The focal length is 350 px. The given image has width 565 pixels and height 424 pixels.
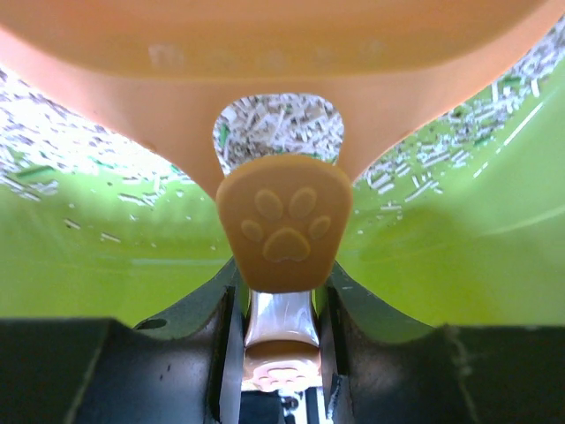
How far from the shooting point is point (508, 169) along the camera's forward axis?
153 mm

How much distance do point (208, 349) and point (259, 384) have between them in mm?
72

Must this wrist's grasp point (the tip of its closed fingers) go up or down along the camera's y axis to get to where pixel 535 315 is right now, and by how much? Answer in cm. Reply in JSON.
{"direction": "down", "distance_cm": 2.7}

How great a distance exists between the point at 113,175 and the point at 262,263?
0.364ft

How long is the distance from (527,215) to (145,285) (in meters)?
0.226

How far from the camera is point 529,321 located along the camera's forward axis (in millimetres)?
156

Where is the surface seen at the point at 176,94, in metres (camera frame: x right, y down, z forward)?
(-0.017, -0.018, 0.054)

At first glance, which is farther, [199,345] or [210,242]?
[210,242]

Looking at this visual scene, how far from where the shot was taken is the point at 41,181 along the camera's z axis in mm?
158

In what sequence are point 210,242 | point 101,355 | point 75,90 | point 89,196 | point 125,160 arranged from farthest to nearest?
point 210,242 → point 89,196 → point 125,160 → point 75,90 → point 101,355

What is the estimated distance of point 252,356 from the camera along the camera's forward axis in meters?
0.114

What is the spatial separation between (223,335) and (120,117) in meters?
0.048

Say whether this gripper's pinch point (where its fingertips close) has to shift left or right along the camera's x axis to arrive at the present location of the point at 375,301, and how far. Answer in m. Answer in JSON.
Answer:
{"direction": "right", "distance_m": 0.026}

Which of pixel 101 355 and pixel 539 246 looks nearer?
pixel 101 355

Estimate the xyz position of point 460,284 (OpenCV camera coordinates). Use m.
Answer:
(0.097, 0.041, 0.194)

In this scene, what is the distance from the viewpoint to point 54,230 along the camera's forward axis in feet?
0.648

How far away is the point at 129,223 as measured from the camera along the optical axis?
0.201 metres

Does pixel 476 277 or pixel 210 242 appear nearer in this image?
pixel 476 277

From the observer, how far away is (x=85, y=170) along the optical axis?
15.1 cm

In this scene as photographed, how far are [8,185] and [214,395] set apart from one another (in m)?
0.154

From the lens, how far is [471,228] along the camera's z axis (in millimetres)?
187

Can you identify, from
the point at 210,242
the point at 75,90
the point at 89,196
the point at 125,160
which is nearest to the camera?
the point at 75,90

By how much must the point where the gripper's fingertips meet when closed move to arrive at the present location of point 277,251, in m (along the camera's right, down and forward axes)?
(0.000, -0.011, -0.075)

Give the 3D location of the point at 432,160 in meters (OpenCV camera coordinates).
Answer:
(0.067, -0.025, 0.161)

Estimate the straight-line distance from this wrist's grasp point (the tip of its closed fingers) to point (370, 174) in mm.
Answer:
61

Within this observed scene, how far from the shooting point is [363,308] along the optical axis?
87 millimetres
